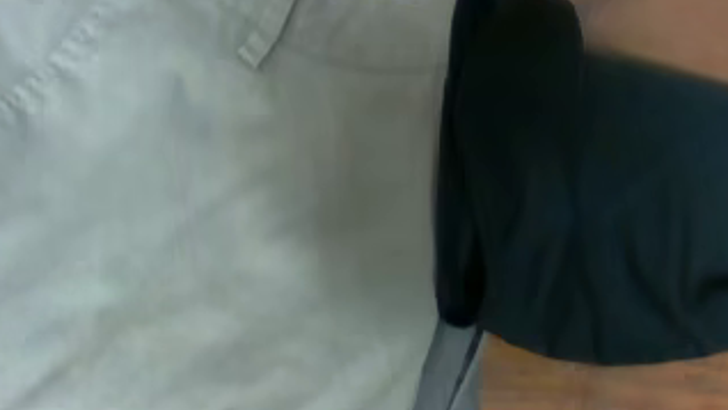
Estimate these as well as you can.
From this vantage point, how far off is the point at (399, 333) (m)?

0.263 metres

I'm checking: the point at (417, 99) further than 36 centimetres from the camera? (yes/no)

No

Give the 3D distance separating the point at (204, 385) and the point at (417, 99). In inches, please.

5.1 inches

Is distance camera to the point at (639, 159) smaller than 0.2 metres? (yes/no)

No

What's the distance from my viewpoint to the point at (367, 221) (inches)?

10.9 inches

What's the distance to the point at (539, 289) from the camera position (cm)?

31.0 centimetres

